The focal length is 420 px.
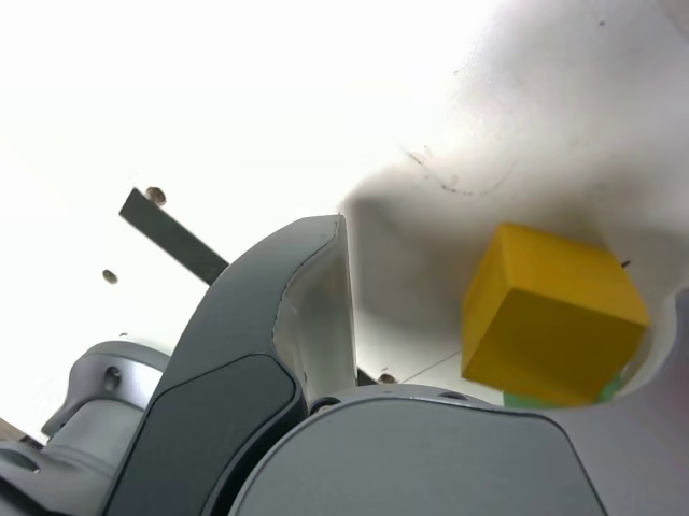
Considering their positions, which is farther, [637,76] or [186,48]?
[186,48]

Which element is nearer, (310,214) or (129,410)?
(310,214)

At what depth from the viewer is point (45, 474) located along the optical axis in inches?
7.45

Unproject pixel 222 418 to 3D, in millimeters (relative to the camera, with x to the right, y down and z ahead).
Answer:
(-19, 25, 66)

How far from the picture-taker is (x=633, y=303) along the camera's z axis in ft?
0.39

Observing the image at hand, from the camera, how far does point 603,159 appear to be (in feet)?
0.42

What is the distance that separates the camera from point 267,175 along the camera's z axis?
6.29 inches

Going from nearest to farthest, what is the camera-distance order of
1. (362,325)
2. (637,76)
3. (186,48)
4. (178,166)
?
(637,76)
(186,48)
(178,166)
(362,325)

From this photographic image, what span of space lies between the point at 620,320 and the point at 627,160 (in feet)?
0.17

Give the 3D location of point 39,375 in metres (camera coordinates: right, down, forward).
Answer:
(-0.206, 0.080, 0.284)

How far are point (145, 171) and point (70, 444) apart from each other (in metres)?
0.14

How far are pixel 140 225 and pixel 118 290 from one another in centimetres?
4.9

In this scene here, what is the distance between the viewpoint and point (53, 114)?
170mm

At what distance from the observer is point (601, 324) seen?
11.3 cm

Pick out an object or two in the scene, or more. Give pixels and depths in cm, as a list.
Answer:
- yellow cube (551, 314): 11.6 cm

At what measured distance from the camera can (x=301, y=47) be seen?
132 mm

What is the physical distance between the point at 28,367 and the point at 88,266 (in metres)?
0.13

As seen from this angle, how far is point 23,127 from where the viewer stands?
177 mm
